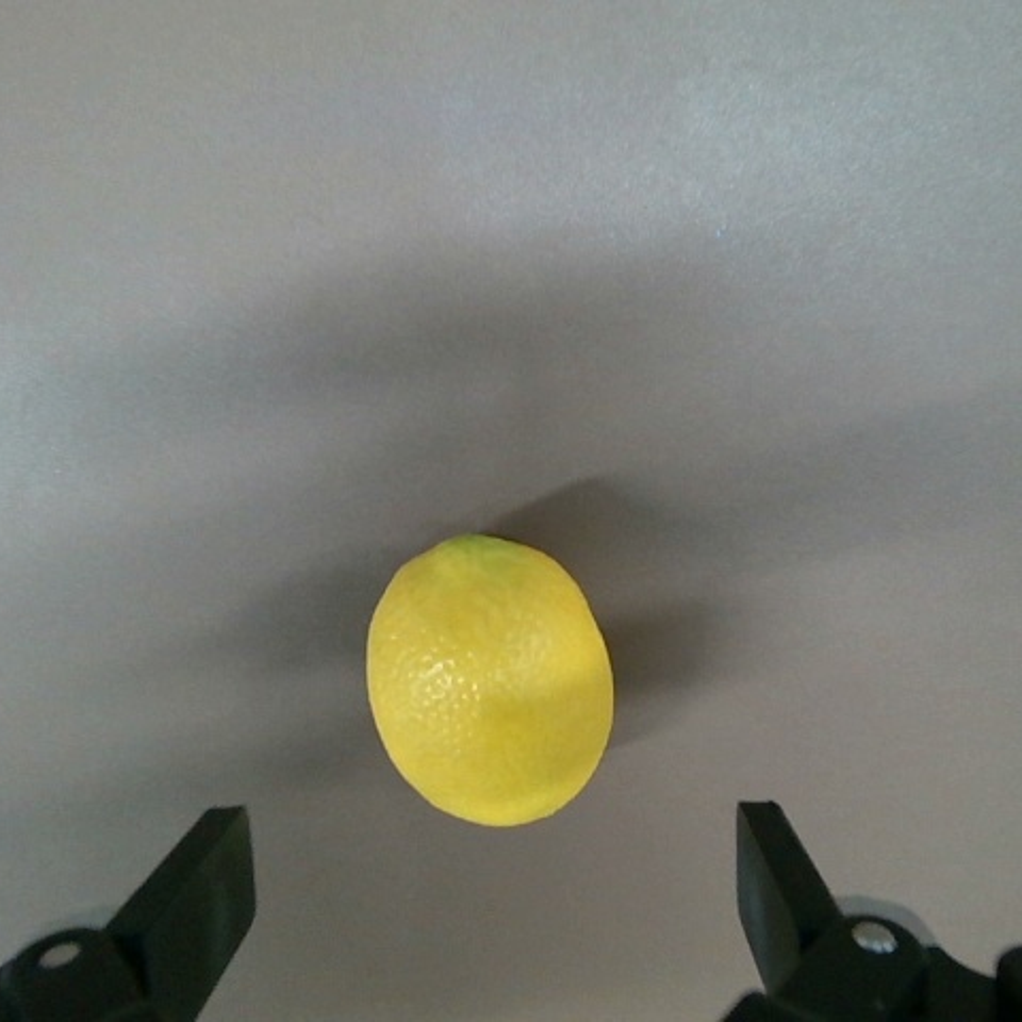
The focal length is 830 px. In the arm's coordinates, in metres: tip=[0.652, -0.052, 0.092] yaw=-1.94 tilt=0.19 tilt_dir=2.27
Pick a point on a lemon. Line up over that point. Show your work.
Lemon: pixel (488, 680)
Spot straight below the gripper: (519, 711)
Gap right in the picture ≈ -0.007 m
Gap up in the picture ≈ 0.008 m
Picture right, in the arm's axes = (cos(yaw), sin(yaw)) = (cos(-1.94), sin(-1.94)) = (-0.361, -0.933)
Picture up, in the arm's axes = (-sin(yaw), cos(yaw)) = (0.933, -0.361)
Move = gap right * picture right + gap up * picture up = -0.007 * (-0.361, -0.933) + 0.008 * (0.933, -0.361) = (0.010, 0.004) m
Goal = tip + move = (0.652, -0.052) + (0.010, 0.004) = (0.662, -0.048) m
Length of the move = sqrt(0.010^2 + 0.004^2) = 0.011 m
Already lined up (within 0.02 m)? 0.011 < 0.02, so yes
